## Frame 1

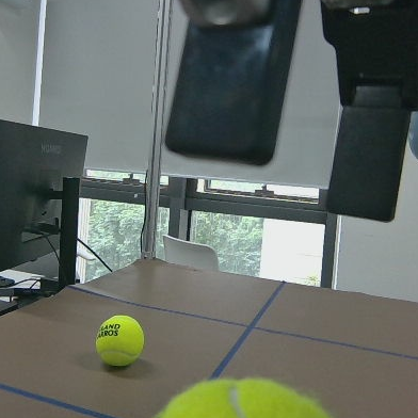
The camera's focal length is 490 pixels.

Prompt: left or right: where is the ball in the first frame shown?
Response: Left.

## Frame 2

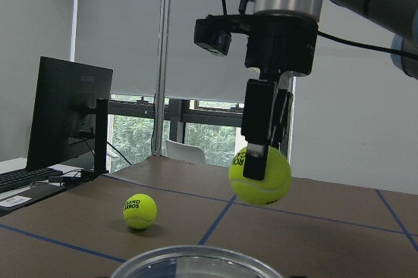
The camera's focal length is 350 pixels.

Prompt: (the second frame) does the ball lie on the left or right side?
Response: Left.

